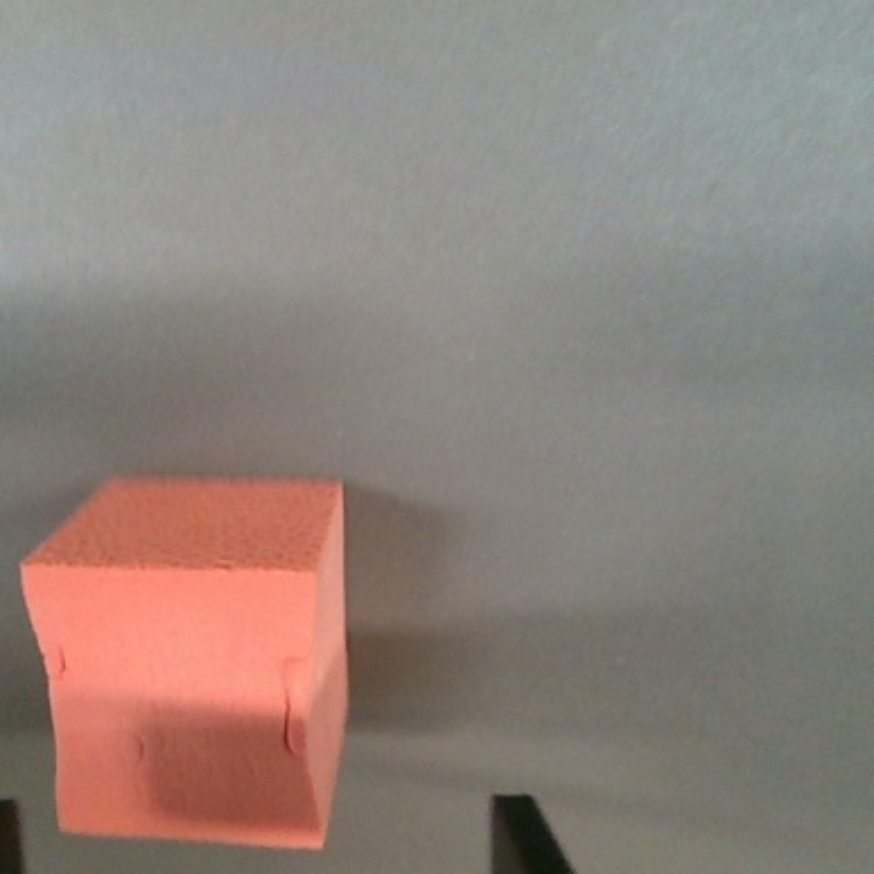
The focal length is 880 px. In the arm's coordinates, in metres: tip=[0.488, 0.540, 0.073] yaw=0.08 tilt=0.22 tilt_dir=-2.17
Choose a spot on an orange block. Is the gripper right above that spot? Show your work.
Orange block: pixel (186, 597)
Where the gripper would land: (263, 798)
Error right in the picture ~ -0.014 m
Error up in the picture ~ 0.041 m
Picture right, in the arm's axes = (cos(yaw), sin(yaw)) = (cos(0.08), sin(0.08)) = (0.997, 0.080)
Picture up, in the arm's axes = (-sin(yaw), cos(yaw)) = (-0.080, 0.997)
Move = error right * picture right + error up * picture up = -0.014 * (0.997, 0.080) + 0.041 * (-0.080, 0.997) = (-0.017, 0.040) m
New position = tip + move = (0.488, 0.540) + (-0.017, 0.040) = (0.471, 0.580) m
Distance to move = sqrt((-0.017)**2 + 0.040**2) = 0.043 m
Lined up (within 0.02 m)? 0.043 >= 0.02, so no
